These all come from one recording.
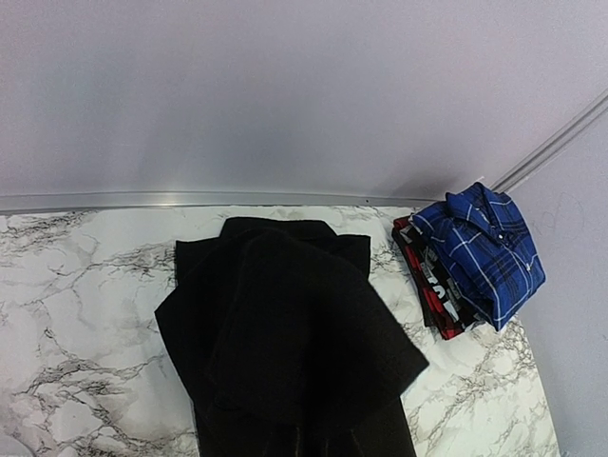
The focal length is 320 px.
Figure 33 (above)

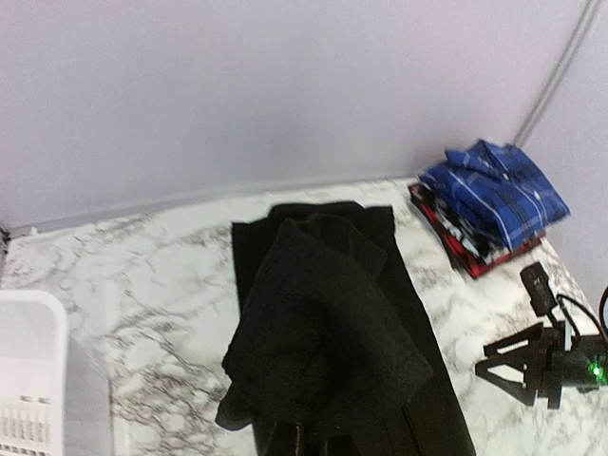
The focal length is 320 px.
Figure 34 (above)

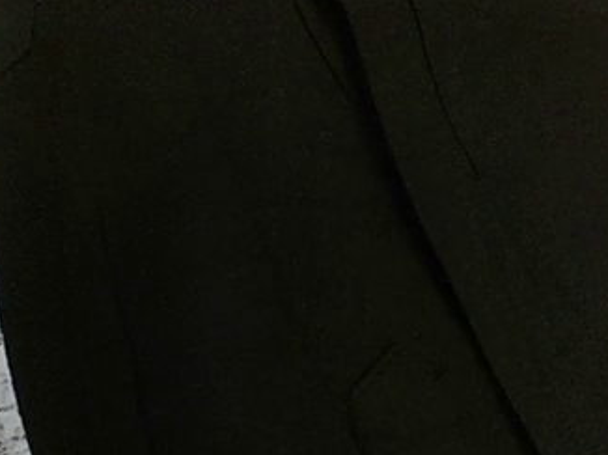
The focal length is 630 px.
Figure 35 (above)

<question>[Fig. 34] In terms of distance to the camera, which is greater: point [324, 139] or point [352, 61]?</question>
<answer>Point [324, 139]</answer>
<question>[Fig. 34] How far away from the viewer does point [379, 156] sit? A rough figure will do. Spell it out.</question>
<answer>Six hundred nineteen millimetres</answer>
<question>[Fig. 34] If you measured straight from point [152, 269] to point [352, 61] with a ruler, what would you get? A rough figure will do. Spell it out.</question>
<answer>Four hundred twenty-nine millimetres</answer>
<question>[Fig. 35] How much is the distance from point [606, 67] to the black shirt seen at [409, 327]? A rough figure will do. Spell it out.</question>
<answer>One hundred millimetres</answer>
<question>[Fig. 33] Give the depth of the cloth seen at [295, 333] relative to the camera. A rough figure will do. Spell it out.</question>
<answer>Eighty-three millimetres</answer>
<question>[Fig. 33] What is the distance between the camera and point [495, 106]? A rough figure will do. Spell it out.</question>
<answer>Four hundred twenty-seven millimetres</answer>
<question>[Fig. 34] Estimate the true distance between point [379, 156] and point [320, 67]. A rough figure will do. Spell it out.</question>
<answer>Two hundred forty-five millimetres</answer>
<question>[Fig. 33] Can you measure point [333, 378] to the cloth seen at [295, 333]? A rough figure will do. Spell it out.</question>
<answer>Sixteen millimetres</answer>
